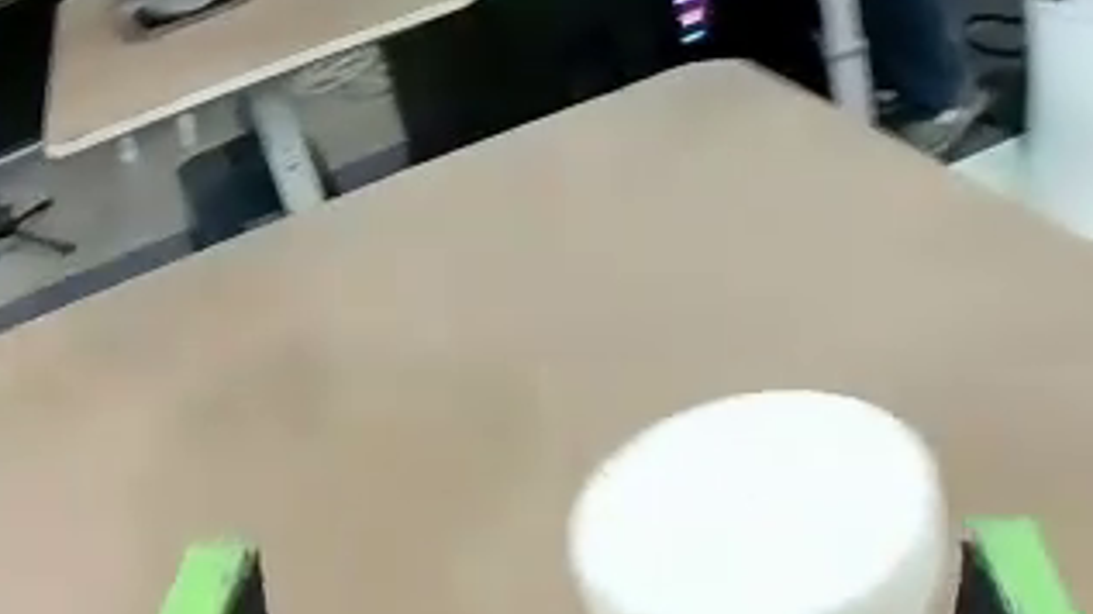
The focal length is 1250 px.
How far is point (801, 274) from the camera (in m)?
0.56
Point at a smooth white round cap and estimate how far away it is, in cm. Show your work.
Pixel: (767, 515)
Edge pixels: (574, 556), (936, 484)
Apparent size = √((936 - 574)² + (556 - 484)²) = 369 px
Physical size ≈ 5.1 cm
Depth = focal length · physical size / apparent size = 1250 · 5.1 / 369 = 17.3 cm
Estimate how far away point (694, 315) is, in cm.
54.5
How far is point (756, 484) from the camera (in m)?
0.17
